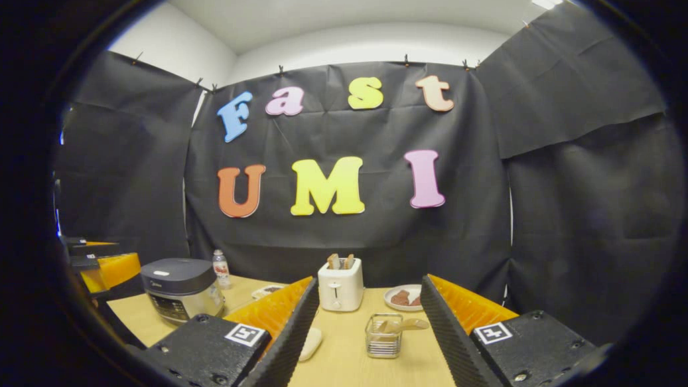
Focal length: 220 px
> Work out how far pixel (287, 275) is from the camera's viewpoint. Use a full sentence.
Seen from the camera, pixel (287, 275) lies at a depth of 963 mm.
> What depth does the camera see pixel (253, 247) at? Tell me briefly.
Pixel (253, 247) is at a depth of 999 mm.
> camera to pixel (216, 178) distance pls
Tell me briefly.
The camera depth at pixel (216, 178) is 1088 mm.
